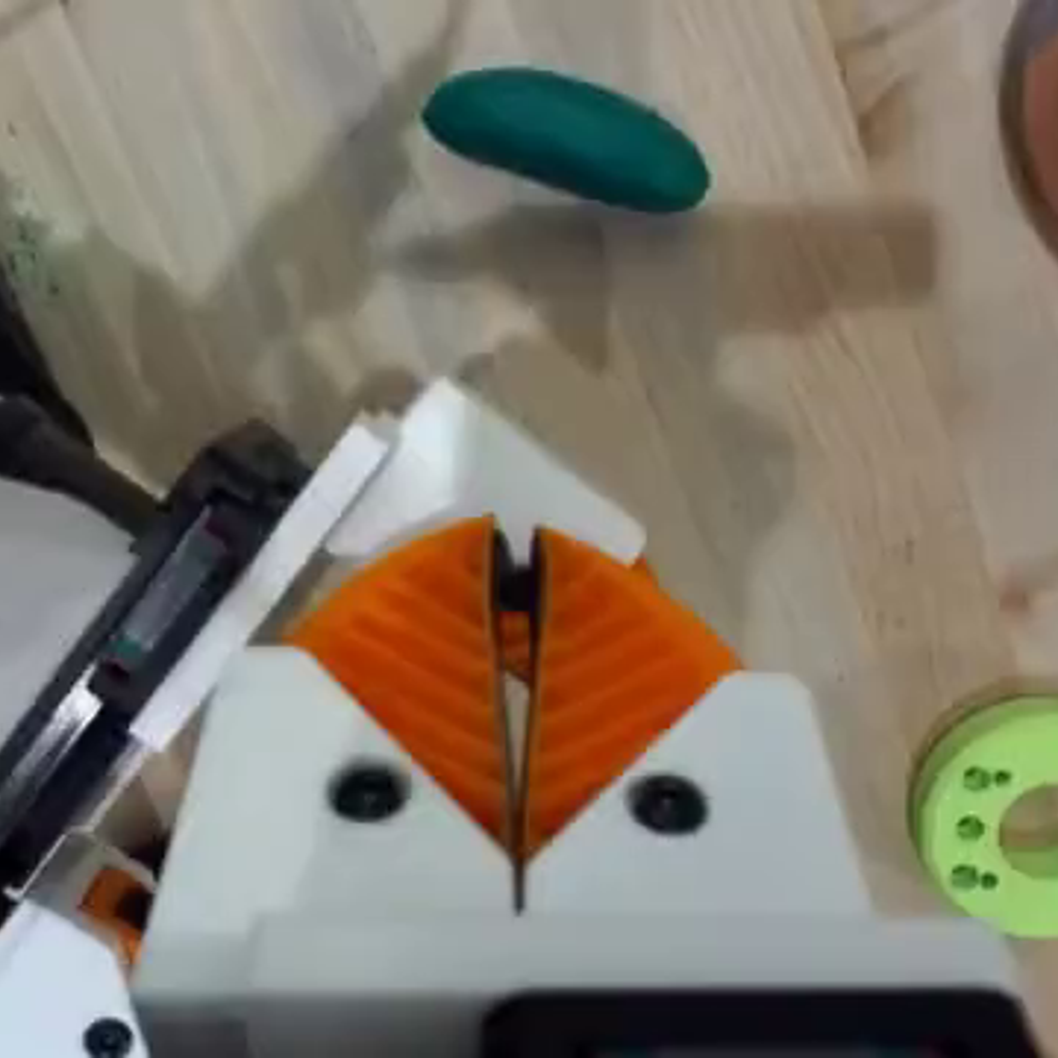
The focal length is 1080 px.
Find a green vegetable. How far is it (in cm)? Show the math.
Location: (530, 121)
Edge pixels: (440, 91), (707, 181)
Apparent size = sqrt((707 - 440)^2 + (181 - 91)^2) = 282 px
Real size: about 8.7 cm
Distance from the camera = focal length * real size / apparent size = 1080 * 8.7 / 282 = 33.3 cm
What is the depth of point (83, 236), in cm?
37.4
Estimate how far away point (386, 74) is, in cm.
35.4
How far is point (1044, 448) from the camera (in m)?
0.362
